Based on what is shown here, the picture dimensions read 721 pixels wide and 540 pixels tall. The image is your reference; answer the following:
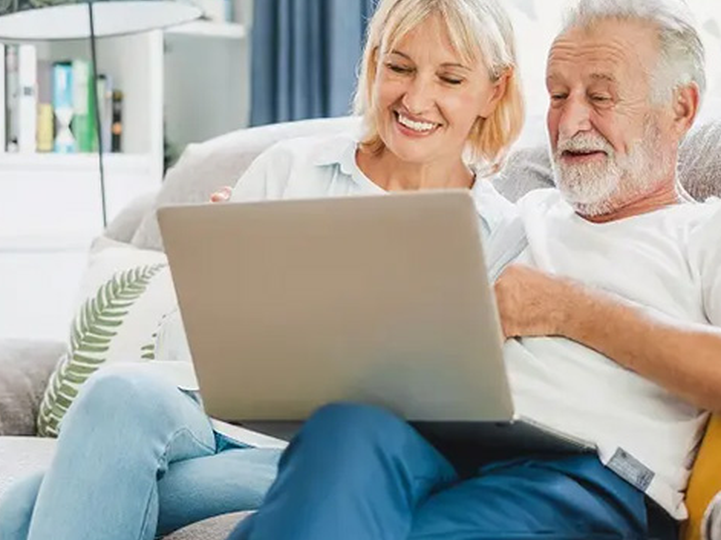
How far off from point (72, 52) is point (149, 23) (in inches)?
23.0

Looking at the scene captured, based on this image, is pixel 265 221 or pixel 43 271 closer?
pixel 265 221

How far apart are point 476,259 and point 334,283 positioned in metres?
0.14

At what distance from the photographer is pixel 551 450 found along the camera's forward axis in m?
1.75

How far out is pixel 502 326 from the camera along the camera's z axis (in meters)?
1.83

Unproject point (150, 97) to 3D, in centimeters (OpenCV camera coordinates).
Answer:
(-50, -41, 389)

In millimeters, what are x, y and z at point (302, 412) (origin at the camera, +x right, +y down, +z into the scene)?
(-58, 142, 1639)

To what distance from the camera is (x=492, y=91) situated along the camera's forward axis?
218 cm

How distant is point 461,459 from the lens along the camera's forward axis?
5.84 ft

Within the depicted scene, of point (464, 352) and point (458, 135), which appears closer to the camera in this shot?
point (464, 352)

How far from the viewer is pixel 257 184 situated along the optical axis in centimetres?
223

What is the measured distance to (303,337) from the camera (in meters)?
1.56

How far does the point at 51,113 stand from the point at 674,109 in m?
2.12

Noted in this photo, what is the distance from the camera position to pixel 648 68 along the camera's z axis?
1991mm

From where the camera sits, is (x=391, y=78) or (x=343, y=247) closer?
(x=343, y=247)

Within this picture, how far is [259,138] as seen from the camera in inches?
111

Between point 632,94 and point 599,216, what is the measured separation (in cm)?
16

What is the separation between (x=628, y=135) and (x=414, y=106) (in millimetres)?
285

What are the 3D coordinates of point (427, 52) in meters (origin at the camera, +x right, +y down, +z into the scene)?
(0.09, -0.28, 2.12)

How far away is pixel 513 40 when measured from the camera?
86.7 inches

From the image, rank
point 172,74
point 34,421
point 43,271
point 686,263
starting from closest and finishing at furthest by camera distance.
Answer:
point 686,263, point 34,421, point 43,271, point 172,74

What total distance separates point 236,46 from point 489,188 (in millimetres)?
2204

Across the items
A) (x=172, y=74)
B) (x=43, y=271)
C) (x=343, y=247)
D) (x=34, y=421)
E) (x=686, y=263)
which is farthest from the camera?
(x=172, y=74)
